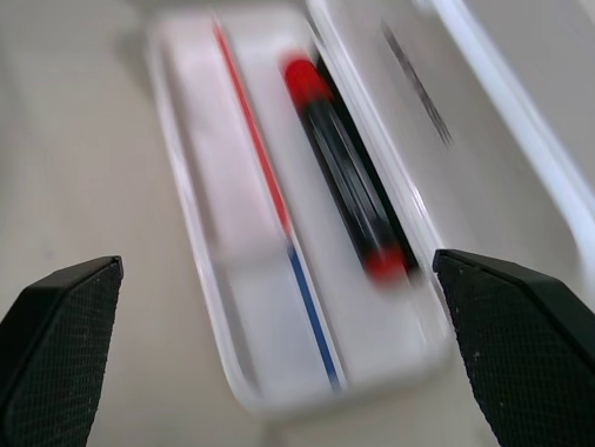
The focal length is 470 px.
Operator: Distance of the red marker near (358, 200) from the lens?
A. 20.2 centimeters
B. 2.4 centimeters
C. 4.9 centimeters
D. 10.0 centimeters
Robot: A
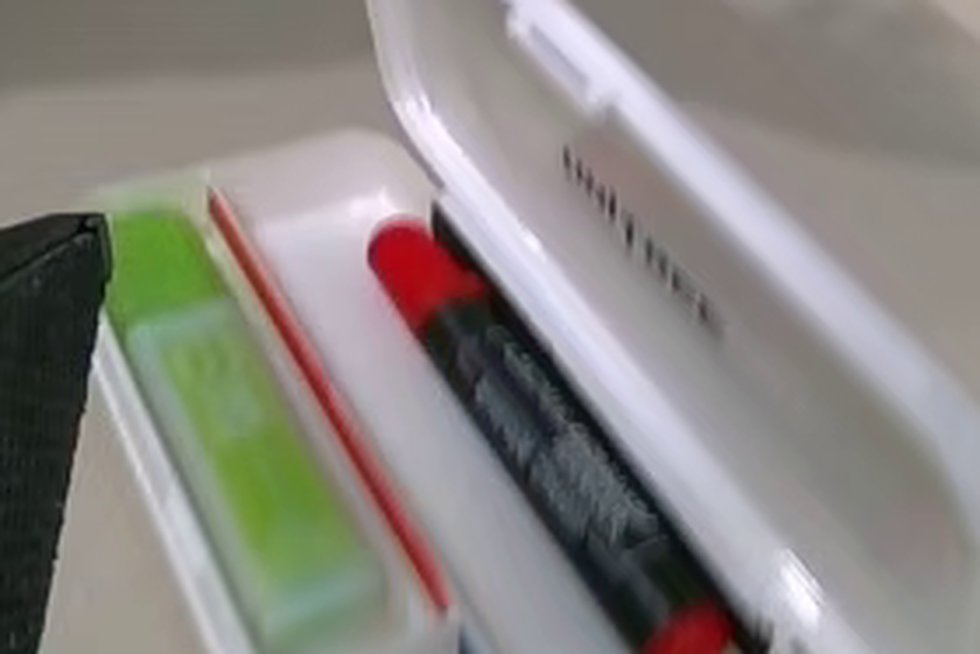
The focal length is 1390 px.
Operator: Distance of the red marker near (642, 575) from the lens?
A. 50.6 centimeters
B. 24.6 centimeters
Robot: B
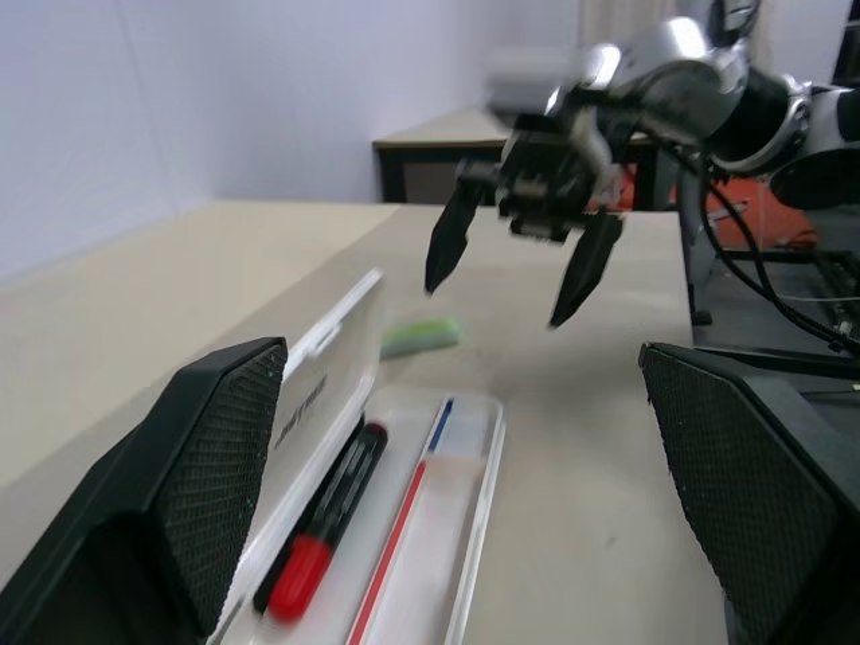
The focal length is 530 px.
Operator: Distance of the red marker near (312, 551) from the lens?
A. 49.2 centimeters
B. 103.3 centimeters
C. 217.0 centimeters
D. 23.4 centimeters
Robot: D
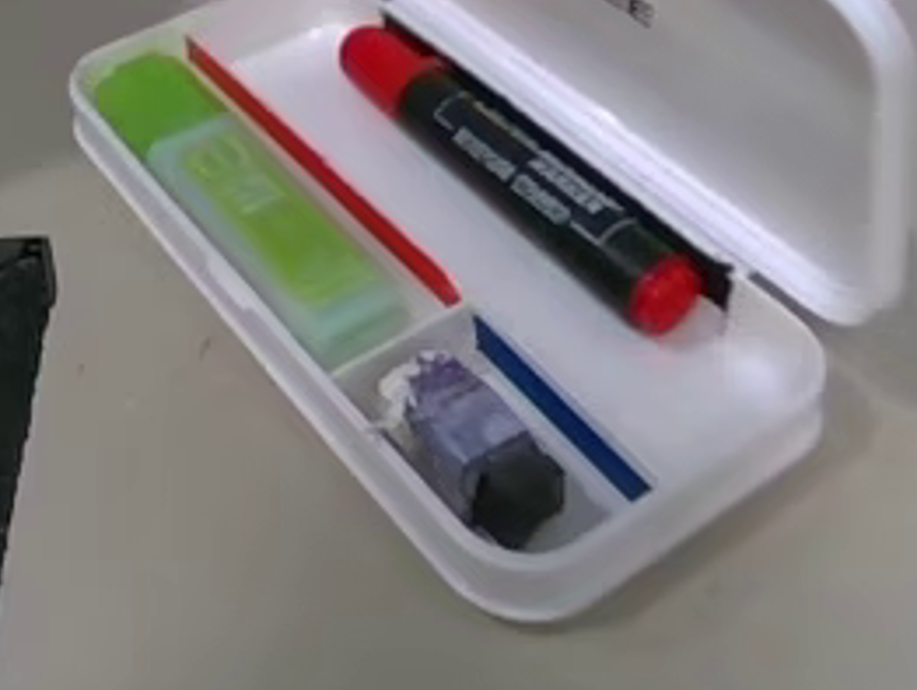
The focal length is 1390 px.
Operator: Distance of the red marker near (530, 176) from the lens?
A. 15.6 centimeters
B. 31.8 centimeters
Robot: B
